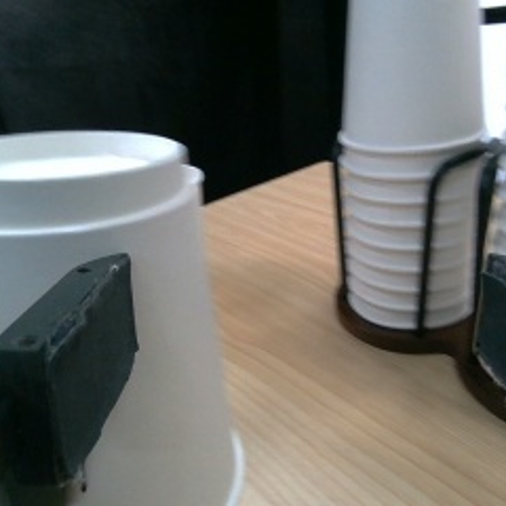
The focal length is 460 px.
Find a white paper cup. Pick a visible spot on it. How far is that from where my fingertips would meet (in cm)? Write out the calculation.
Where the fingertips would meet: pixel (300, 287), depth ≈ 11.2 cm
White paper cup: pixel (412, 100), depth ≈ 24.2 cm
Ahead = object depth - fingertip depth = 24.2 - 11.2 = 13.0 cm
Right of the fingertips ≈ 7.0 cm
Down from the fingertips ≈ -9.0 cm
Distance = sqrt(ahead^2 + right^2 + down^2) = sqrt(13.0^2 + 7.0^2 + (-9.0)^2) = 17.3 cm
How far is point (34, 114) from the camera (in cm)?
108.5
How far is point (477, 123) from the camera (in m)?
0.252
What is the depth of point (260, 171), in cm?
147.1
